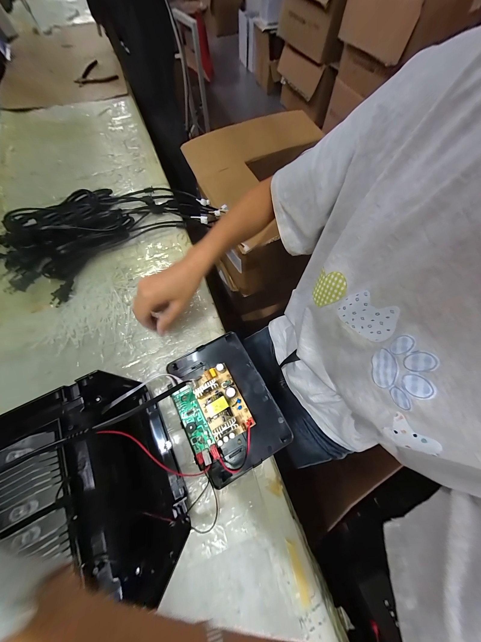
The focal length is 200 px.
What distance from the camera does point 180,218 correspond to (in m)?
0.469

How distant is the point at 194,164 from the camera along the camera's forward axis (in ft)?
2.199

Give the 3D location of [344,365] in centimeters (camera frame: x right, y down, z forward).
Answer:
(14.4, 6.2, 28.1)

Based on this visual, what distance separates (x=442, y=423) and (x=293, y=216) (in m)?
0.316

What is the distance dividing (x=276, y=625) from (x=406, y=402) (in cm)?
29.0

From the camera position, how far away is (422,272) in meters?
0.177

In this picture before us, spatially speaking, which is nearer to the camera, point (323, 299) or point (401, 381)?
point (401, 381)

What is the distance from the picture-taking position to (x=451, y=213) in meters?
0.153

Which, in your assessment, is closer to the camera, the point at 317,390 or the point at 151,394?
the point at 151,394

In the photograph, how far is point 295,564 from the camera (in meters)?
0.250

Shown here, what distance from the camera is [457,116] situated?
5.95 inches

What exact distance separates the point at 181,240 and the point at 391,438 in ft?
1.592

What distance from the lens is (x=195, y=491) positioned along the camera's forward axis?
0.921 ft

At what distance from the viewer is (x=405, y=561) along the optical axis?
0.183 m

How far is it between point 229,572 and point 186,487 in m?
0.104

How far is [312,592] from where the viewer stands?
240 millimetres

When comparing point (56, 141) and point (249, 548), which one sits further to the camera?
point (56, 141)

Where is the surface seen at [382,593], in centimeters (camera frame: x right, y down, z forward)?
(33.2, 63.7, 47.7)

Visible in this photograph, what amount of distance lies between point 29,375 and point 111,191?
17.09 inches

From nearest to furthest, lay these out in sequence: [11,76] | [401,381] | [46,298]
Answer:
[401,381]
[46,298]
[11,76]

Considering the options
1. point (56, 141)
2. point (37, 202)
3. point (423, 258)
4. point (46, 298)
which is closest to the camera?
point (423, 258)

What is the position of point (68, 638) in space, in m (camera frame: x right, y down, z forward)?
(-0.075, 0.139, 0.089)

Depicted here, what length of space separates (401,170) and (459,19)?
6.027ft
